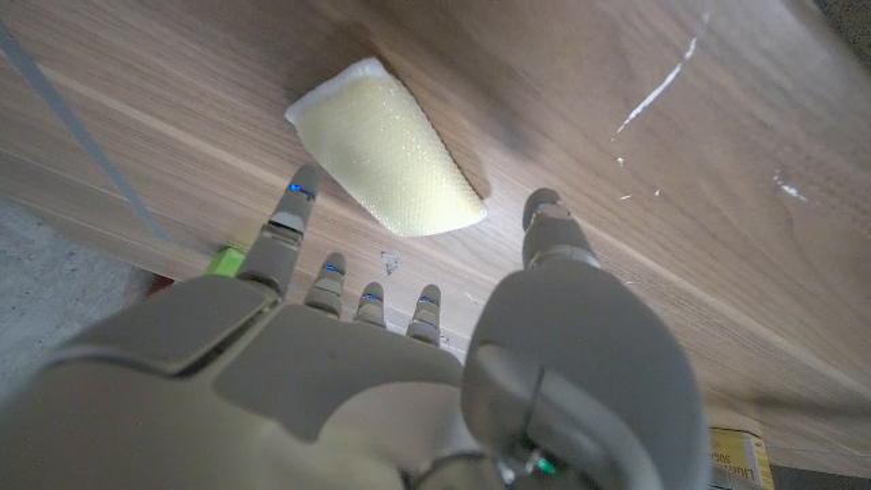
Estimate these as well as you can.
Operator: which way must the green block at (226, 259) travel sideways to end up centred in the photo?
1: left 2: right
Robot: 2
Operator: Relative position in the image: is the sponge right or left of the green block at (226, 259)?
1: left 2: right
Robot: 2
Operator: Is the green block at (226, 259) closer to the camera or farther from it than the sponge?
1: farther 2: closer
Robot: 1
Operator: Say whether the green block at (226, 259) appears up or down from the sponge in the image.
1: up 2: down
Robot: 2
